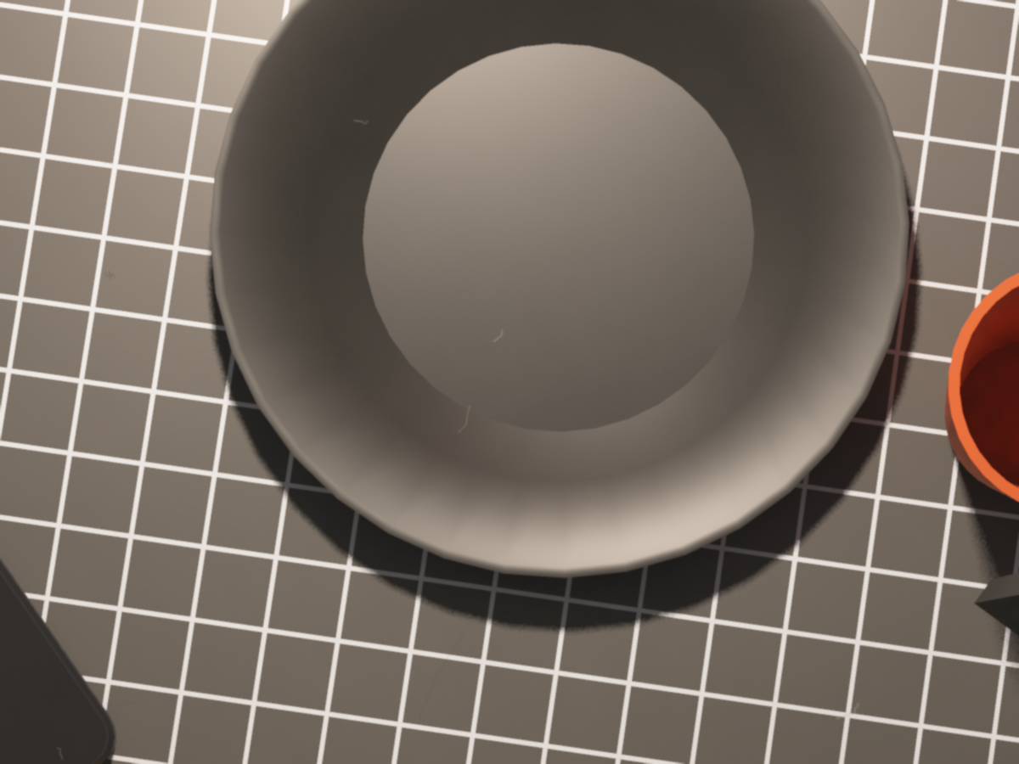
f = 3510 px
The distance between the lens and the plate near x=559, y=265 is 103.2 cm.
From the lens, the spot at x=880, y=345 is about 101.0 cm away.
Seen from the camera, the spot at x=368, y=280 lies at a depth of 103.1 cm.
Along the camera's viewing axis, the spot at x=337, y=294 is 102.7 cm out.
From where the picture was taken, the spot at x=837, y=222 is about 102.2 cm away.
